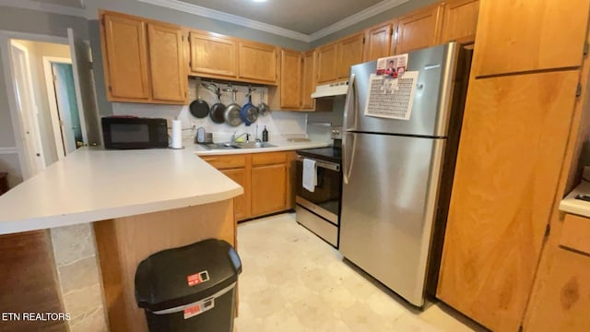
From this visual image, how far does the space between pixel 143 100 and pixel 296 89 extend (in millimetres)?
1855

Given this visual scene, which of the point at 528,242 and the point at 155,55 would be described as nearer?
the point at 528,242

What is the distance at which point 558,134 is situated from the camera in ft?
3.75

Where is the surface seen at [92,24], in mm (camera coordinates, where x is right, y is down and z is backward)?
(-2069, -1447, -2475)

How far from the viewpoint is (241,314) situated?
1611 mm

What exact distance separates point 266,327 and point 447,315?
1226 millimetres

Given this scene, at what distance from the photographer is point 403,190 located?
1.64 m

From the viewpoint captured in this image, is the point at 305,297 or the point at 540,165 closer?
the point at 540,165

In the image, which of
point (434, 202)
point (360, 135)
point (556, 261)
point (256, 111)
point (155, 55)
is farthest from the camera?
point (256, 111)

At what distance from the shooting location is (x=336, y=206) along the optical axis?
7.65 ft

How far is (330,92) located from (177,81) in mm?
1683

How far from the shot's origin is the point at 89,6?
2.43m

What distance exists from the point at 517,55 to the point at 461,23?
682mm

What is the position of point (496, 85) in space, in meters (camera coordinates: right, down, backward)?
(1.11, -0.45, -1.34)

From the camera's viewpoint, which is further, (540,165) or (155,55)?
(155,55)

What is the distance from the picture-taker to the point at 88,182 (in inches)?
44.8

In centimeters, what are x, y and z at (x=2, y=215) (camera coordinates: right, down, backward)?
(-90, 15, -74)

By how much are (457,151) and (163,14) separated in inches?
126

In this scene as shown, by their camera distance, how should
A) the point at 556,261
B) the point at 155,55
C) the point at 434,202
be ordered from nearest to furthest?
the point at 556,261
the point at 434,202
the point at 155,55

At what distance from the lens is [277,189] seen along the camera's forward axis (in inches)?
122

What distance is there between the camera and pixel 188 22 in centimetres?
285

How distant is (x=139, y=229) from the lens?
100 cm

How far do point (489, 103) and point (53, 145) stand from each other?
18.5ft
